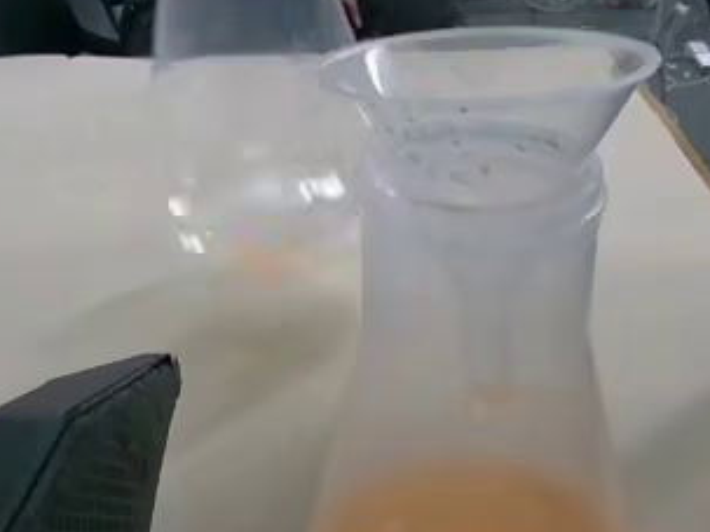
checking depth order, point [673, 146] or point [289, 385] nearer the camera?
point [289, 385]
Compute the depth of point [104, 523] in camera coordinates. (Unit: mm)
78 millimetres
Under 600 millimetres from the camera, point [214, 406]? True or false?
true
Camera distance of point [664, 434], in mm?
313 millimetres
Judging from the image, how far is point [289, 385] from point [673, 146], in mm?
330 millimetres
